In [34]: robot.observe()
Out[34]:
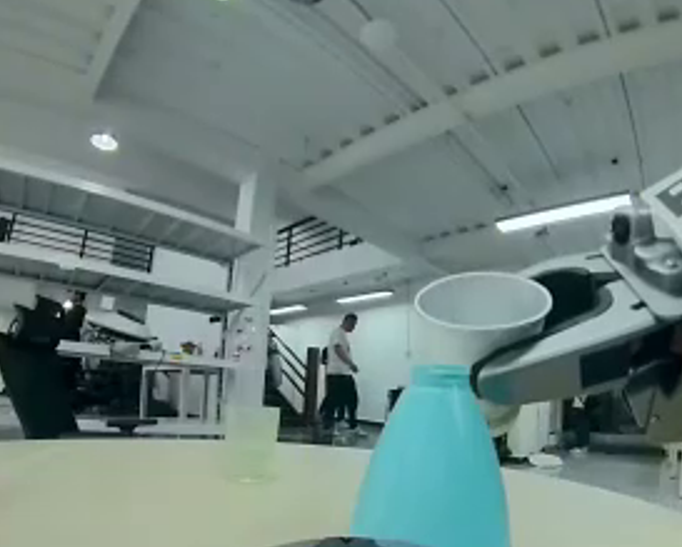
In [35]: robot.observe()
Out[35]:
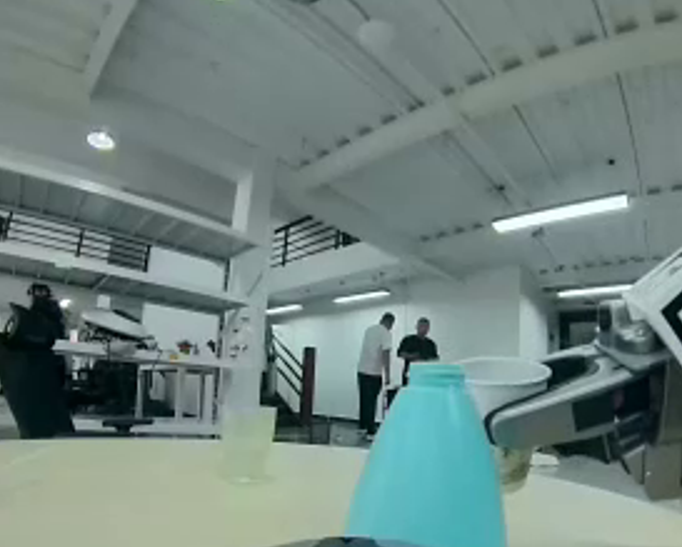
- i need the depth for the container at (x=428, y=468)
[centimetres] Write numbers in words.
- Fourteen centimetres.
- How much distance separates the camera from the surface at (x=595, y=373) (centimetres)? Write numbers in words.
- Twenty-two centimetres.
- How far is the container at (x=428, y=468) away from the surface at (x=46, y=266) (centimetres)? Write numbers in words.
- Two hundred twenty-three centimetres.
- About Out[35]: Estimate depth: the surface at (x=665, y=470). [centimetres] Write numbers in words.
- Nineteen centimetres.
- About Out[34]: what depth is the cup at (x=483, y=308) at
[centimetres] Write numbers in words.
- Twenty-four centimetres.
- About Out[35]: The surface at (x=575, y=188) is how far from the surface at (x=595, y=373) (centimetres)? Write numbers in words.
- Three hundred seventy-nine centimetres.
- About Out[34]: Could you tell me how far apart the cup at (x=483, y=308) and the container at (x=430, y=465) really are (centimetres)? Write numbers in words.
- Thirteen centimetres.
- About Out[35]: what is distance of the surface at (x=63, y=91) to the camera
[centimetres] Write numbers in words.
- Two hundred twenty-one centimetres.
